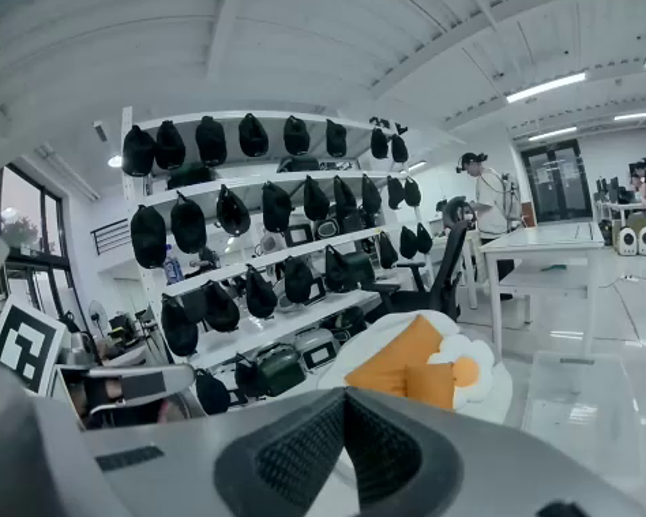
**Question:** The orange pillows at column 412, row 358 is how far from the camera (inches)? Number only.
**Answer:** 32.2

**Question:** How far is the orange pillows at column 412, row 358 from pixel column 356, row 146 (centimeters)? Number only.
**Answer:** 187.3

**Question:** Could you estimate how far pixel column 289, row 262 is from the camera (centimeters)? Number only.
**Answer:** 106.3

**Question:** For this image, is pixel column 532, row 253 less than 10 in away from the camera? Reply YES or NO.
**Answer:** NO.

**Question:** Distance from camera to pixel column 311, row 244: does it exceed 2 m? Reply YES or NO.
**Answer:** NO.

